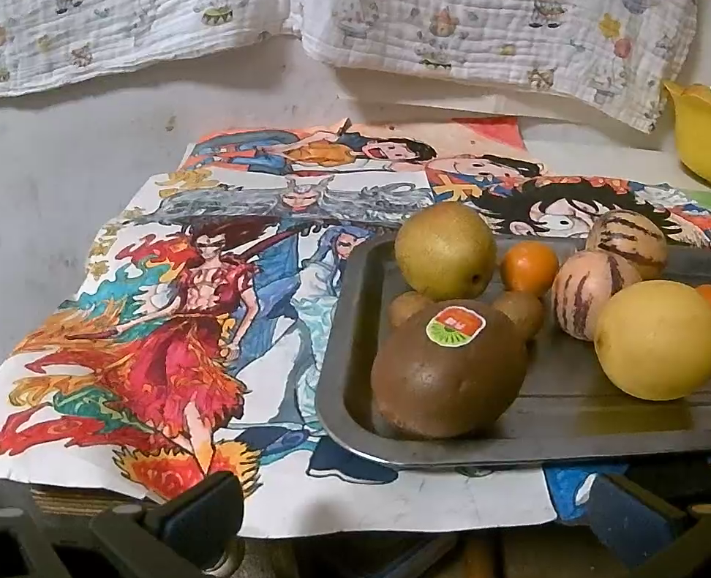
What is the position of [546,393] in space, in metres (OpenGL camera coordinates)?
(0.087, -0.047, -0.232)

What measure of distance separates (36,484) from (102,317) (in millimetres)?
149

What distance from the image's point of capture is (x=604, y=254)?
0.255 m

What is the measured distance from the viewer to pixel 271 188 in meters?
0.465

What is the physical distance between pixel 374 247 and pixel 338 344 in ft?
0.362

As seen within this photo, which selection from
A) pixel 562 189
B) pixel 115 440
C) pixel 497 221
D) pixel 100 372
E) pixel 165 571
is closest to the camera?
pixel 165 571

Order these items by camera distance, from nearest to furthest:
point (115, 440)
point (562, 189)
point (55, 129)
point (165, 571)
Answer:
point (165, 571), point (115, 440), point (562, 189), point (55, 129)

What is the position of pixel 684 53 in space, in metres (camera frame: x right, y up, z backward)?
(0.394, 0.306, -0.537)

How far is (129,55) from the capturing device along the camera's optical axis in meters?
0.554

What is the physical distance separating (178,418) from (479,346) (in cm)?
13.5

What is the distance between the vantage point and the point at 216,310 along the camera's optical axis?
0.307 metres

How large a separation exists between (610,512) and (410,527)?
0.079m

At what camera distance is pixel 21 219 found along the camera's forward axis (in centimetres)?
66.3

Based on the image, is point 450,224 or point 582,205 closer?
point 450,224

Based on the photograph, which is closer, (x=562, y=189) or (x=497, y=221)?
(x=497, y=221)

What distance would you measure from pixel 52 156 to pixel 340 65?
0.400 meters

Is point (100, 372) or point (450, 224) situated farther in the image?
point (450, 224)

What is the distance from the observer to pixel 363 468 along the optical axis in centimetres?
19.4

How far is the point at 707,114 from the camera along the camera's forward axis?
46.3 cm

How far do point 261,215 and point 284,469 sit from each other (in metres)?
0.244

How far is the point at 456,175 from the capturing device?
1.608ft

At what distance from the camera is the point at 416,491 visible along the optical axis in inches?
7.20

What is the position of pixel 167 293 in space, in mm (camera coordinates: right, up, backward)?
(-115, -1, -318)
